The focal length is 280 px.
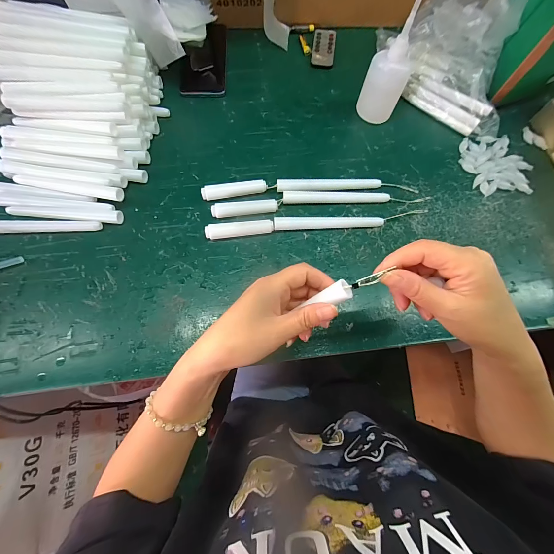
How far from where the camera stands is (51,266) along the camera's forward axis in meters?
0.36

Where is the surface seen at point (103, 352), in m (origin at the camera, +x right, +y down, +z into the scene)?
(-0.207, 0.089, 0.328)

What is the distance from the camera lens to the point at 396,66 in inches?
14.47

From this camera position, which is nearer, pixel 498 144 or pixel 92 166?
pixel 92 166

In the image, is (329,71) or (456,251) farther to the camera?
(329,71)

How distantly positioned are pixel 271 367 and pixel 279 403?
0.06m

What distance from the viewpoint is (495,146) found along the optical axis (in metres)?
0.44

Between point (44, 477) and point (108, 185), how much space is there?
738 mm

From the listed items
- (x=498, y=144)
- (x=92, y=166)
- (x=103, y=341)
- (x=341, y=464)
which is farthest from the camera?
(x=498, y=144)

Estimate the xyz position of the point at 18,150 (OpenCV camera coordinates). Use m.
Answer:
(-0.352, -0.173, 0.376)

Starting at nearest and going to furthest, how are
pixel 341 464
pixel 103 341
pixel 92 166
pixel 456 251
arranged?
pixel 456 251 → pixel 341 464 → pixel 103 341 → pixel 92 166

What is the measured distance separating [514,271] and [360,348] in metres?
0.24

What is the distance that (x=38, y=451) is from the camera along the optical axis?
0.65 meters

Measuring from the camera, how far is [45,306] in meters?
0.34

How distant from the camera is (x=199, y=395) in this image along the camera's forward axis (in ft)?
0.79

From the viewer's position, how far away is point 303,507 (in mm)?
221

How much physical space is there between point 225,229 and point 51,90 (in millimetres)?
293

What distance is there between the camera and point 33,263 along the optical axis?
1.176 ft

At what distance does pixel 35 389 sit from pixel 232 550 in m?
0.28

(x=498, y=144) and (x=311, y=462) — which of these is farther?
(x=498, y=144)

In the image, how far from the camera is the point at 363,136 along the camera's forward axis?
1.437 ft

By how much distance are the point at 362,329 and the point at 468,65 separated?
44.3 cm

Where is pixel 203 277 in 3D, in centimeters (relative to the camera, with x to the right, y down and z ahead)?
(-9.5, 0.0, 35.8)
